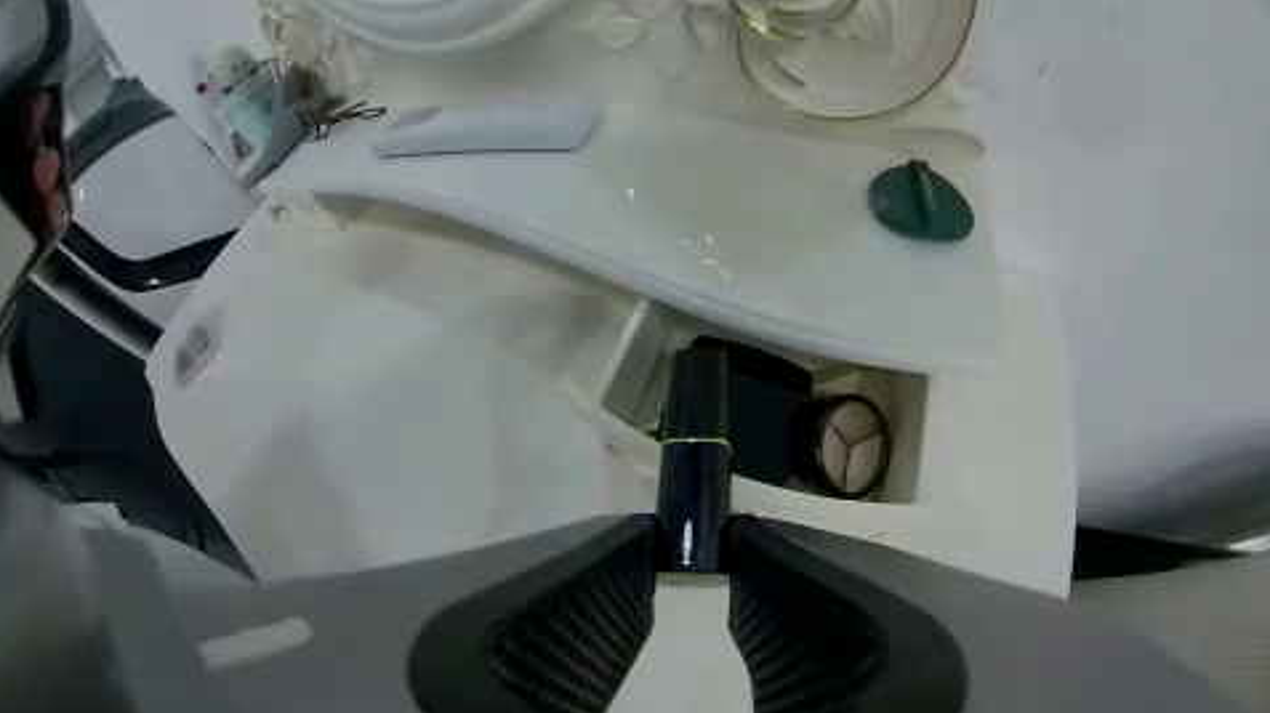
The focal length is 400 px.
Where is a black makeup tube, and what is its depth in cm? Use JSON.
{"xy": [693, 464], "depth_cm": 11.4}
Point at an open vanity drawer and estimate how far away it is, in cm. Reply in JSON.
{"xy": [621, 373], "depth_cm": 18.0}
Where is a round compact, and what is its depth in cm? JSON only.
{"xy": [850, 442], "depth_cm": 18.1}
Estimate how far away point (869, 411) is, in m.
0.19
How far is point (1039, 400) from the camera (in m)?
0.22
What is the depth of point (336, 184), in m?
0.26
